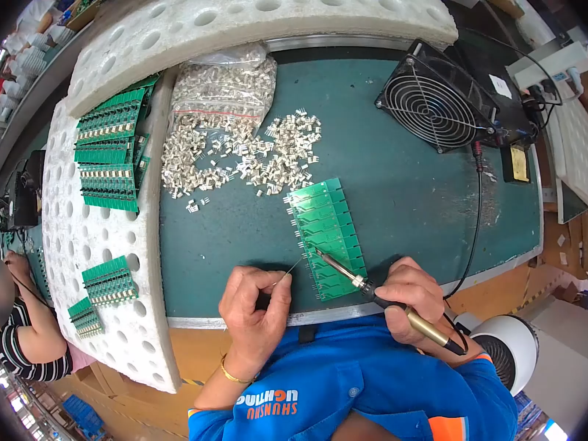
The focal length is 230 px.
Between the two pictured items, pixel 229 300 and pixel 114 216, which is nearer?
pixel 229 300

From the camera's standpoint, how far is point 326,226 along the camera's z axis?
0.262m

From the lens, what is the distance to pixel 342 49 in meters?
0.256

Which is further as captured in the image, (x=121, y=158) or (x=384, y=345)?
(x=384, y=345)

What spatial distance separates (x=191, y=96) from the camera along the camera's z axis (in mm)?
242

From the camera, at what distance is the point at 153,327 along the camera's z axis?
24.8 centimetres

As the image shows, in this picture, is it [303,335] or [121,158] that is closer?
[121,158]

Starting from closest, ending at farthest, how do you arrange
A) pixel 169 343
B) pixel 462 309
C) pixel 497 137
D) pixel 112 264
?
1. pixel 497 137
2. pixel 112 264
3. pixel 169 343
4. pixel 462 309

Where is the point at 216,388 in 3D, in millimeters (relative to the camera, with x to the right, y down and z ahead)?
(-111, 239, 242)

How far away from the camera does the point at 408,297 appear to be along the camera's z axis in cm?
18.2

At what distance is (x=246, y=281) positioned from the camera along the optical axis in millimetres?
212

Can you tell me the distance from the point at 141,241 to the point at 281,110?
24.6cm

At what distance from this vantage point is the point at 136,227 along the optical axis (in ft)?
0.798

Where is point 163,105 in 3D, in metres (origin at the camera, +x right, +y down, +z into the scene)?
(-0.180, -0.159, 0.243)

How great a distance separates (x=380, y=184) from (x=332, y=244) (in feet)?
0.319

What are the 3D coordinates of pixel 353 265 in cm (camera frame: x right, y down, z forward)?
(7.2, 5.4, 26.3)

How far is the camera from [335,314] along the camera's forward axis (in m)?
0.276

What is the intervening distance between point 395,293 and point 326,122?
0.699ft

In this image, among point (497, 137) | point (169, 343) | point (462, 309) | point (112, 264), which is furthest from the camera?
point (462, 309)

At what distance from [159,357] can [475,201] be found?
1.779ft

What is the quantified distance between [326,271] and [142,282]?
0.246 m

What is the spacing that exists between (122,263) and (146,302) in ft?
0.216

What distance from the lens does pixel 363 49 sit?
25.5cm
